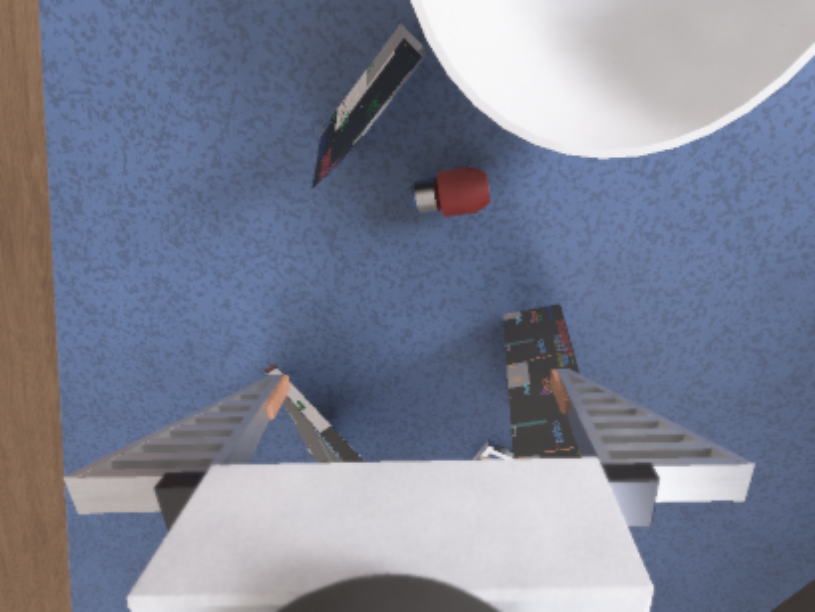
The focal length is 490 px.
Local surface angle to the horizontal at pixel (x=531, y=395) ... 90 degrees
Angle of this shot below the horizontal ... 59 degrees
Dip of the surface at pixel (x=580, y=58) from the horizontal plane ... 40 degrees
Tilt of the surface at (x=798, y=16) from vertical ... 16 degrees
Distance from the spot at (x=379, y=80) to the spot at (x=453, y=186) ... 5.6 cm
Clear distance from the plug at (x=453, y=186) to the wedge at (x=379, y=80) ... 3.1 cm
